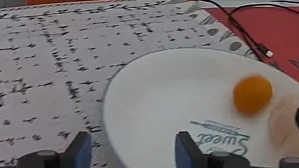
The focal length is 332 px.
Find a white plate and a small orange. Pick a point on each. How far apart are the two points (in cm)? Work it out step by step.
White plate: pixel (160, 84), depth ≈ 30.6 cm
Small orange: pixel (252, 93), depth ≈ 29.3 cm
Gap in the image plane ≈ 8.6 cm
Depth gap = 30.6 - 29.3 = 1.3 cm
Distance = √(gap in the image plane² + depth gap²) = √(8.6² + 1.3²) = 8.7 cm
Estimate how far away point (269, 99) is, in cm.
29.7
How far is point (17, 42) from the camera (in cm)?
37.2
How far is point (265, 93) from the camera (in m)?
0.29
